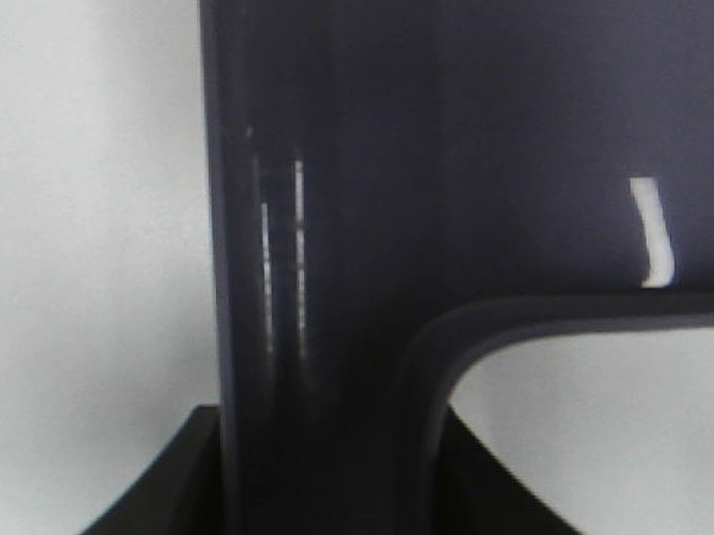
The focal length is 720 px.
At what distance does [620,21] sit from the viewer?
4.90 inches

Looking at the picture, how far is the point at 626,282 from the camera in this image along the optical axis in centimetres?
13.4

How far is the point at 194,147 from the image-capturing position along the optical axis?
15.3cm

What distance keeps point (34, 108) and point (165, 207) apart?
0.110ft

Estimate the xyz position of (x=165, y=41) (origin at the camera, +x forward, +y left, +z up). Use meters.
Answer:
(0.149, 0.040, 0.047)

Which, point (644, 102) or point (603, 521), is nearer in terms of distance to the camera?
point (644, 102)

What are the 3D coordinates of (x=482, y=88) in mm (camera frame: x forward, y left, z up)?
(123, -21, 30)

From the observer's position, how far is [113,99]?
0.493ft

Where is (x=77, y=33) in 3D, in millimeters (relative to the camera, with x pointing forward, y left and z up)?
(148, 58, 48)

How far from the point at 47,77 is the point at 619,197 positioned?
4.52 inches

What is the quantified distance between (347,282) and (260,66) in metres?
0.039

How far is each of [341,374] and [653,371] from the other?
0.257ft

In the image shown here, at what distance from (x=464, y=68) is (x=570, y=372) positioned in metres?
0.078

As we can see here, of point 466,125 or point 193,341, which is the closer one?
point 466,125

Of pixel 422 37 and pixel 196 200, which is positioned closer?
pixel 422 37

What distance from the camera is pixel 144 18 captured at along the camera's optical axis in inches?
5.84

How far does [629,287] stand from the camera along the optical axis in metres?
0.134

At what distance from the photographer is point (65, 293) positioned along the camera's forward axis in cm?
15.7

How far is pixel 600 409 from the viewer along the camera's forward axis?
16.8cm

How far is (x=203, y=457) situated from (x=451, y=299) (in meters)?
0.053

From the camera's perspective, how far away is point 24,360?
0.522ft
